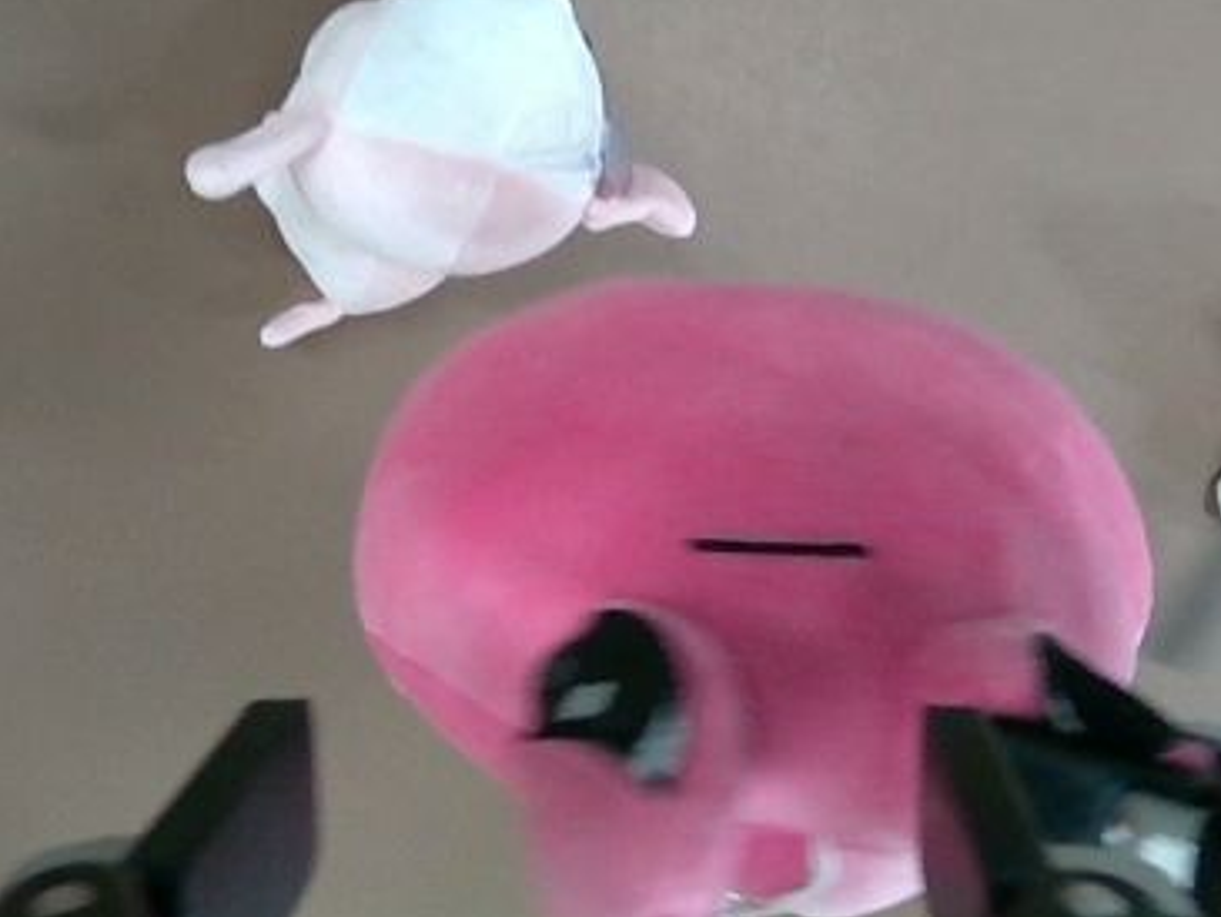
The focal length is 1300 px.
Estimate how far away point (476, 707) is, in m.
0.227
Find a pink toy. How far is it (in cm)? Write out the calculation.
Pixel: (690, 533)
Endpoints: (463, 749), (1068, 400)
Size in pixels = √((1068 - 463)² + (749 - 400)²) = 698 px
Actual size ≈ 12.6 cm
Depth = focal length · actual size / size in pixels = 1300 · 12.6 / 698 = 23.5 cm
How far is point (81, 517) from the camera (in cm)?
53.7
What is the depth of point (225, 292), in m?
0.536
